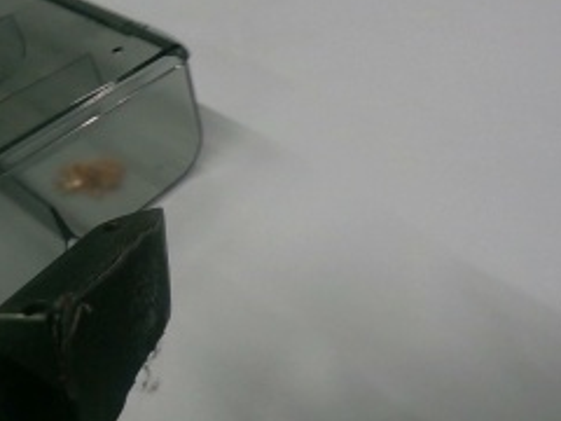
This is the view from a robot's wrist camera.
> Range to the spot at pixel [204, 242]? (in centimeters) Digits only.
17.5
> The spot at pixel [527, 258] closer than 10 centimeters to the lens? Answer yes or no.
no
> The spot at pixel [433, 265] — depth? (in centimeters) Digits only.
16.1
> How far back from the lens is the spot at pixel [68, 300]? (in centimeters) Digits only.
6.7
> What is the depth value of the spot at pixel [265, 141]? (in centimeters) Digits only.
20.8
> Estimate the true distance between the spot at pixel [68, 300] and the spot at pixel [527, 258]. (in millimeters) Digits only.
143
